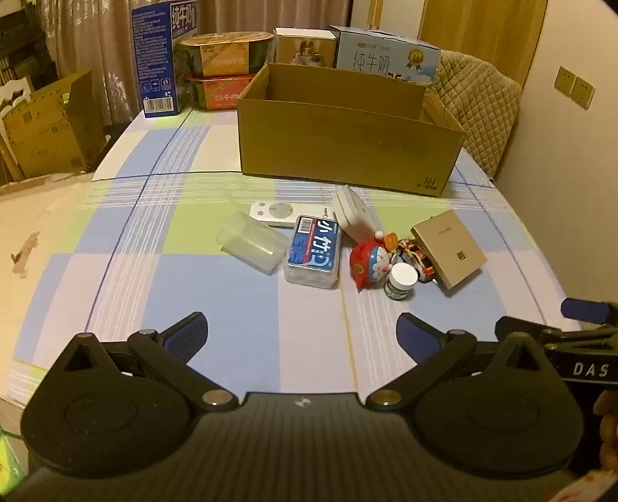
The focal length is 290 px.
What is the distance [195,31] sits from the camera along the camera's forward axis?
1.875 ft

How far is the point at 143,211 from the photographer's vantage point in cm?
37.4

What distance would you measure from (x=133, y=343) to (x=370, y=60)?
694mm

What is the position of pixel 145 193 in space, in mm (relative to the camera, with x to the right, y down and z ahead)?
(-247, -82, 401)

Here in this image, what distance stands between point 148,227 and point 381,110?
49.1 cm

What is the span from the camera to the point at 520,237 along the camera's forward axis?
1.314ft

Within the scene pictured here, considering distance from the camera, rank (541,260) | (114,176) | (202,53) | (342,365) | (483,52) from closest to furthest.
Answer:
(342,365)
(541,260)
(114,176)
(202,53)
(483,52)

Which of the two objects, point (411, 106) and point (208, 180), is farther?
point (411, 106)

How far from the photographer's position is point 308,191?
1.414 ft

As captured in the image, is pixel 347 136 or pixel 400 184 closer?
pixel 347 136

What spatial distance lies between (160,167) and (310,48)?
1.322ft

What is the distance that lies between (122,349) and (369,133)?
15.00 inches

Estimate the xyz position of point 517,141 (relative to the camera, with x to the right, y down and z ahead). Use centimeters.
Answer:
(82.3, -39.8, 82.0)

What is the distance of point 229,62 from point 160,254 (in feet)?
1.42

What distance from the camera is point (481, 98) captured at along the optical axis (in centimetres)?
71.7

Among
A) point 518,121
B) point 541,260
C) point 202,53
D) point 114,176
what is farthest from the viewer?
point 518,121

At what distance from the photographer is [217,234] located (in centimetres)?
35.9

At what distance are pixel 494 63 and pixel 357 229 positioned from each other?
90.2 centimetres

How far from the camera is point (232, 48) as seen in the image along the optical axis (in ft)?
1.54

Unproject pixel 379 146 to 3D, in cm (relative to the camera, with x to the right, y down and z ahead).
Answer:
(11.1, -14.1, 38.6)

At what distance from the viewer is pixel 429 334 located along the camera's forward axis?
0.331 ft

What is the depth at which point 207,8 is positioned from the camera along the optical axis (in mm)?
1042

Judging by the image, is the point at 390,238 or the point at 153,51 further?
the point at 153,51
